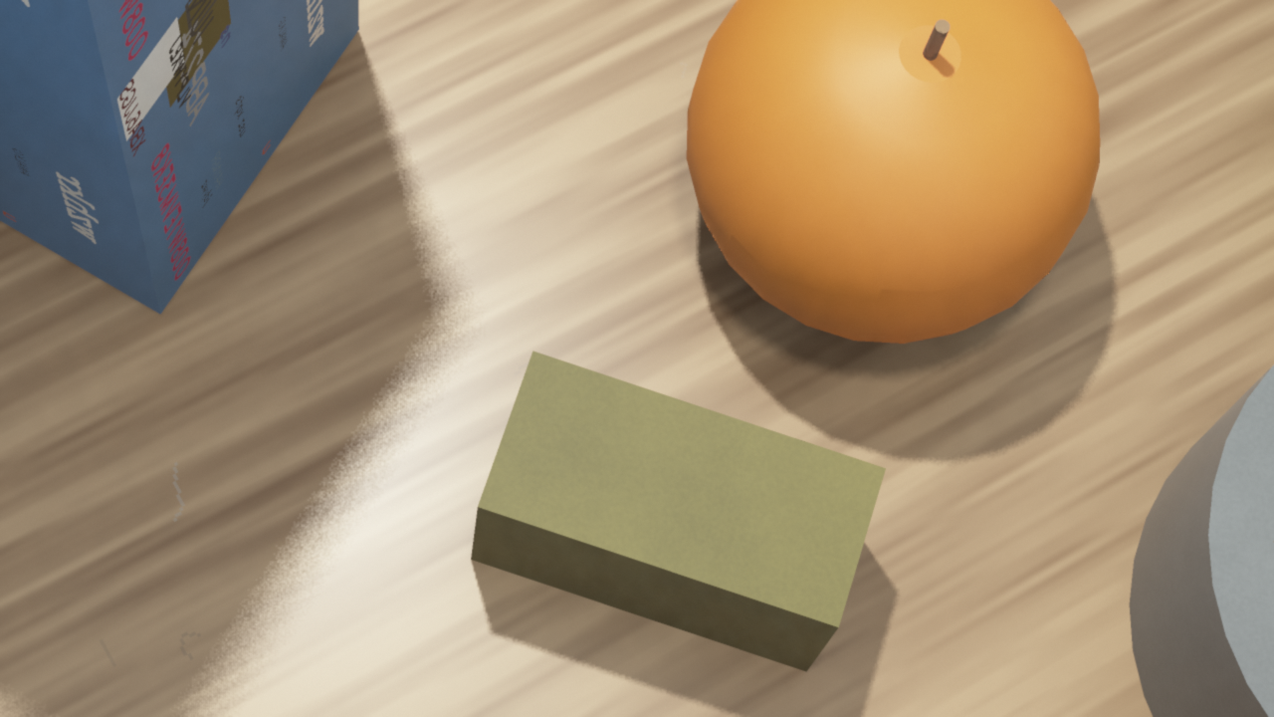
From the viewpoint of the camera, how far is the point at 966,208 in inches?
16.88

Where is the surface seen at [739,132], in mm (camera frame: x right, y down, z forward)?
(17, -38, 438)

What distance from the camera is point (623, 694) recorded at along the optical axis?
1.500 feet

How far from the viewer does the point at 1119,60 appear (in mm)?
508

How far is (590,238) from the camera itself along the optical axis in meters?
0.48

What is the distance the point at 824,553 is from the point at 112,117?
5.41 inches

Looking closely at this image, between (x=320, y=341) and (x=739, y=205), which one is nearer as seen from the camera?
(x=739, y=205)

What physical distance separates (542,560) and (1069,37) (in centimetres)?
12.8

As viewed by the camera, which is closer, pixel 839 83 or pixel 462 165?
pixel 839 83

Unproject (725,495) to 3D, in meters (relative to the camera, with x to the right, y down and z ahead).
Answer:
(0.015, 0.023, 0.435)

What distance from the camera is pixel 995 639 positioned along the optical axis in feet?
1.53

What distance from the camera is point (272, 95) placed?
463 mm

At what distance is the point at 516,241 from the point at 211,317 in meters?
0.06

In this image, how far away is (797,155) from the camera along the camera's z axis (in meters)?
0.43

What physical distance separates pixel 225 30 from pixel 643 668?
0.13m

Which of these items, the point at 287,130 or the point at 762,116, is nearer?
the point at 762,116

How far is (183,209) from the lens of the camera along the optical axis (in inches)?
17.70
